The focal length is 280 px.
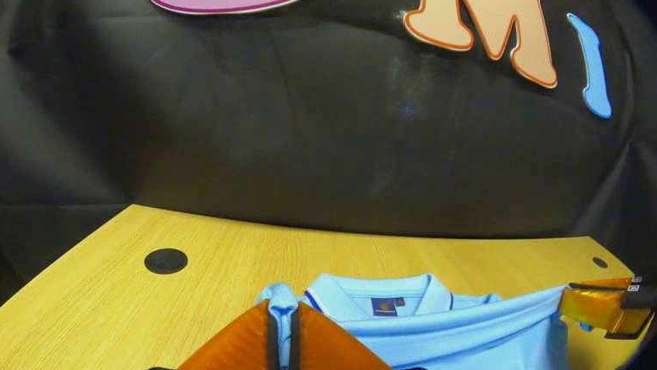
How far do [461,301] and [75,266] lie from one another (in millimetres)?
447

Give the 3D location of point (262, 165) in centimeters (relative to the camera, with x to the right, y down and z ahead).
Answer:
(-8.9, -3.0, 36.7)

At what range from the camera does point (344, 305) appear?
0.789ft

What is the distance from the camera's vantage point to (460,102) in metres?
0.346

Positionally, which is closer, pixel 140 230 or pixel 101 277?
pixel 101 277

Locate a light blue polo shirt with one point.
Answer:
[460,364]

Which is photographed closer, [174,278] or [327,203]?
[174,278]

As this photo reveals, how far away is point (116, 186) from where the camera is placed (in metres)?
0.352

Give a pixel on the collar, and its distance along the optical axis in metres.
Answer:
[381, 288], 0.278 metres

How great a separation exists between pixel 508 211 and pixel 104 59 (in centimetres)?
70.7

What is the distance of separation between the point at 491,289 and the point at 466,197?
0.547 ft

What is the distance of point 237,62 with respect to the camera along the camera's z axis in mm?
307

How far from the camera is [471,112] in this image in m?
0.351

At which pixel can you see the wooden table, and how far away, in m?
(125, 303), 0.187 m

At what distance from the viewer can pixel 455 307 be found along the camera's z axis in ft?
0.825

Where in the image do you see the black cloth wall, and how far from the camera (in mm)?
[288,130], 350 mm

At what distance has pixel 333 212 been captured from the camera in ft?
1.320

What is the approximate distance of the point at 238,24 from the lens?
285 mm

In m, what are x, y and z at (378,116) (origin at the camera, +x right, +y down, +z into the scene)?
(0.068, -0.101, 0.350)

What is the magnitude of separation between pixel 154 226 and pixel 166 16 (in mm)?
344

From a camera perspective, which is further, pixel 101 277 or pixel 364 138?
pixel 364 138
